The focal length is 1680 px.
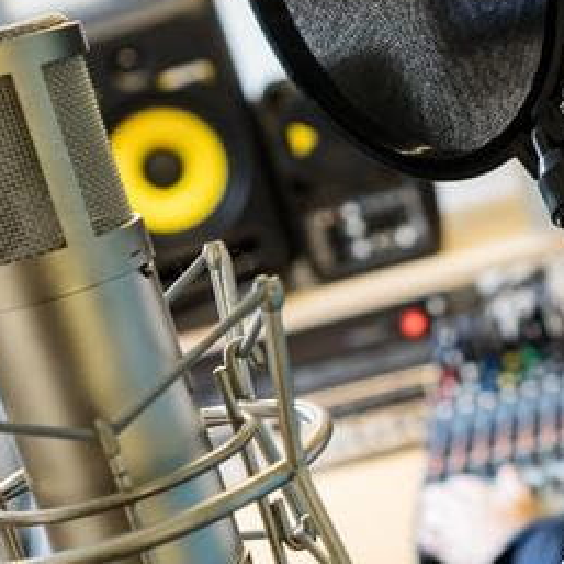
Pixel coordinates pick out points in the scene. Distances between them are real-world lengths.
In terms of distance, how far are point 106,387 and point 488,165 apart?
13 centimetres

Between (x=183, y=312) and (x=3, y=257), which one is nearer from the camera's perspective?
(x=3, y=257)

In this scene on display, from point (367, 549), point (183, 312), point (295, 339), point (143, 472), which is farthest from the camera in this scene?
point (295, 339)

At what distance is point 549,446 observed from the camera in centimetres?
178

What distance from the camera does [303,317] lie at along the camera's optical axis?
7.09ft

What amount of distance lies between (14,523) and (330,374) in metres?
1.72

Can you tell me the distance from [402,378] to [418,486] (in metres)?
0.30

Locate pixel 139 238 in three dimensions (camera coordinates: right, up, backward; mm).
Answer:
(-42, 13, -496)

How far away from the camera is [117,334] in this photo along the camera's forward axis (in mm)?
476

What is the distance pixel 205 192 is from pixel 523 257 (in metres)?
0.42

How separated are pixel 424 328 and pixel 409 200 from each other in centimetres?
18

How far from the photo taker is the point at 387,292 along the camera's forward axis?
2.16 metres

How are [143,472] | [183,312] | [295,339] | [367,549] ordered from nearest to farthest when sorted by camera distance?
[143,472] → [183,312] → [367,549] → [295,339]

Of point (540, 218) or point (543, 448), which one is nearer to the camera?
point (543, 448)

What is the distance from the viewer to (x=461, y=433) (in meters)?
1.88

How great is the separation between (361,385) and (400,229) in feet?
0.76

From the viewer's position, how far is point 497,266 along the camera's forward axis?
84.4 inches

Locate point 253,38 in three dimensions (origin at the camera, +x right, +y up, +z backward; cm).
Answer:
(-4, 36, -248)

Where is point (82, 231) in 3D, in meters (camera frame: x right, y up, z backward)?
(-0.06, 0.01, -0.48)

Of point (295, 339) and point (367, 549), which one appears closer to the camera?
point (367, 549)

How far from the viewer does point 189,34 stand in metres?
2.16

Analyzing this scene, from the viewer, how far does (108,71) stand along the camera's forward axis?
2162mm

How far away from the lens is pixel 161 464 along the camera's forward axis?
480mm
